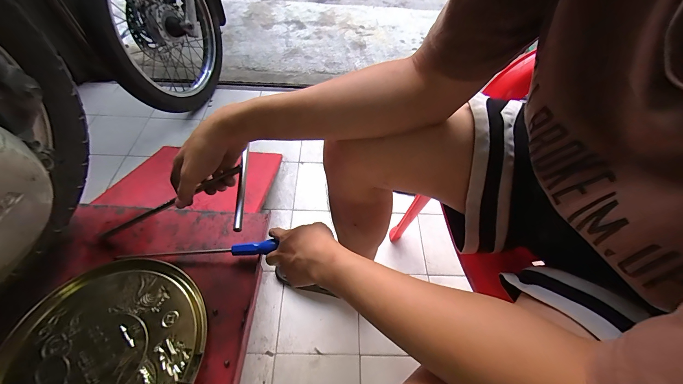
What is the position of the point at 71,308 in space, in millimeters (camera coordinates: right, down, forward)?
(-394, 170, 423)

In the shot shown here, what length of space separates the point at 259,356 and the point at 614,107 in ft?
2.487

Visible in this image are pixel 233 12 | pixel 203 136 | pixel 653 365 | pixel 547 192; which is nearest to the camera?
pixel 653 365

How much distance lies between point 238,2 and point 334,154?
7.031 ft

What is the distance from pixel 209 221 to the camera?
0.519 meters

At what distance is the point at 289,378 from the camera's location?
66.2 centimetres

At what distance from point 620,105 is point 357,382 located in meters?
0.692

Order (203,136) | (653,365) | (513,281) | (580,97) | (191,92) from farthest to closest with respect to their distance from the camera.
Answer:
(191,92) → (513,281) → (203,136) → (580,97) → (653,365)

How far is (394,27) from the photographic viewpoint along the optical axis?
1717 mm

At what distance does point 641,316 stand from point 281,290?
2.211 feet

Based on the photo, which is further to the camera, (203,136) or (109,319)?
(109,319)

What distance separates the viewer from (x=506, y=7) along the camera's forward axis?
0.776 feet

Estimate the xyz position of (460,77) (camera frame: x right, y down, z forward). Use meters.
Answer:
(0.125, -0.120, 0.304)

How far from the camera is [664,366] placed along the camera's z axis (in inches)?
5.84

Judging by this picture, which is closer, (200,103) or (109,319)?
(109,319)

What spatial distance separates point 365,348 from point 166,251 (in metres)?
0.494

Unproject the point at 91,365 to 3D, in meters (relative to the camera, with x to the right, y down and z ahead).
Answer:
(-0.331, 0.229, 0.383)

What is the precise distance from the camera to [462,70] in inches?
11.65

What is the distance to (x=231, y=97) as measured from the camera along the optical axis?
123.9 centimetres

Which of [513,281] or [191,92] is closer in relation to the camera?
[513,281]

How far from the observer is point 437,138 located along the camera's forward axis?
0.373m

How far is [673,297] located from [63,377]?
0.643 metres

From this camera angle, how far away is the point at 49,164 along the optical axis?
1.278 ft
